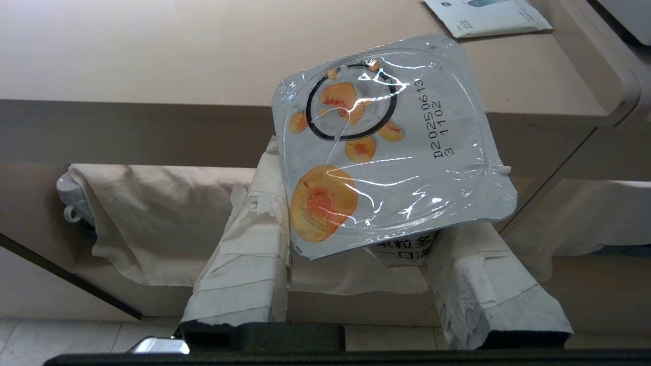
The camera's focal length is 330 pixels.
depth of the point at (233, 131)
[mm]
316
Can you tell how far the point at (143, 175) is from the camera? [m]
0.634
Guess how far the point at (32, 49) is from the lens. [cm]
33.9
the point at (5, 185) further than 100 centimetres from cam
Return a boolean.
False
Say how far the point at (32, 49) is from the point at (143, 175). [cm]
32.4
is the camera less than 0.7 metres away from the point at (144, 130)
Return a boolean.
True
